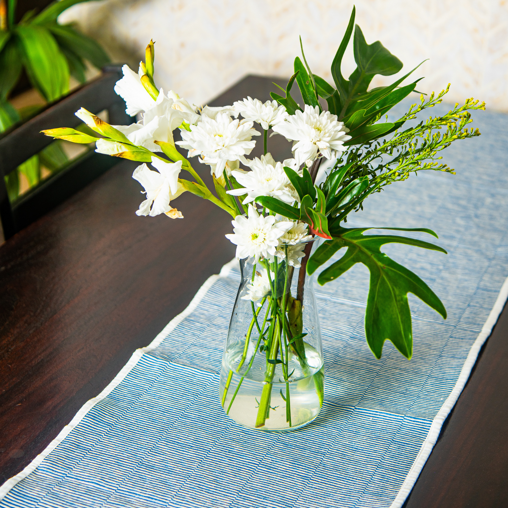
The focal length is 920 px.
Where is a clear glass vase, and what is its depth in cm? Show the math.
Pixel: (274, 347)
Opposite edges: (268, 430), (289, 246)
Size in pixels = sqrt((289 - 268)^2 + (430 - 246)^2) = 185 px
Real size ≈ 19.1 cm
Distance = focal length * real size / size in pixels = 920 * 19.1 / 185 = 95.0 cm
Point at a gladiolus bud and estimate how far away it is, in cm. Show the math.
Pixel: (69, 135)
Opposite edges: (41, 130), (97, 140)
Size in pixels = sqrt((97 - 41)^2 + (140 - 130)^2) = 57 px
Real size ≈ 5.2 cm
Distance = focal length * real size / size in pixels = 920 * 5.2 / 57 = 83.9 cm
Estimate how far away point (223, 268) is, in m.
1.301
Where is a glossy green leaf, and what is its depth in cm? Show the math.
Pixel: (381, 285)
Opposite edges: (340, 228), (411, 353)
Size in pixels = sqrt((411 - 340)^2 + (353 - 228)^2) = 144 px
Real size ≈ 14.4 cm
Distance = focal length * real size / size in pixels = 920 * 14.4 / 144 = 92.0 cm
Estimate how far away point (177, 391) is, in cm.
106.0
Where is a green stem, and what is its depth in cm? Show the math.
Pixel: (269, 375)
Opposite edges: (261, 426), (276, 300)
Size in pixels = sqrt((276 - 261)^2 + (426 - 300)^2) = 127 px
Real size ≈ 13.1 cm
Distance = focal length * real size / size in pixels = 920 * 13.1 / 127 = 94.9 cm
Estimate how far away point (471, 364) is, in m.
1.099
